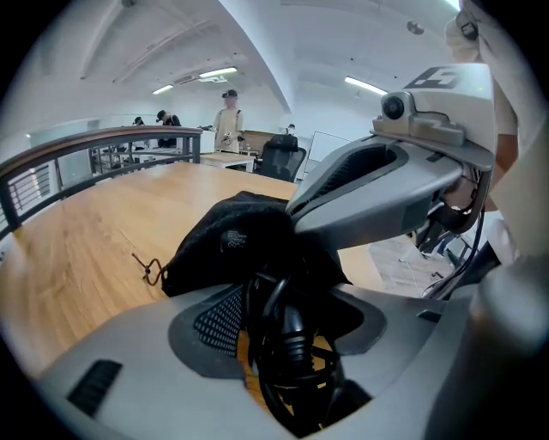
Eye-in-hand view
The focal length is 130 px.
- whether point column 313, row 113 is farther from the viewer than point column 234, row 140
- Yep.
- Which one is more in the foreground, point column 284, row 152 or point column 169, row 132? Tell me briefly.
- Point column 169, row 132, by the look of it.
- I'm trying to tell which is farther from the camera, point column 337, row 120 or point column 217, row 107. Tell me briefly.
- The more distant is point column 217, row 107.
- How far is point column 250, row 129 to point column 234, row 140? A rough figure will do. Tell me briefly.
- Roughly 2.8 m in a straight line.
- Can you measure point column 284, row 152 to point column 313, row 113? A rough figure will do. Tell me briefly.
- Looks like 3.2 m.
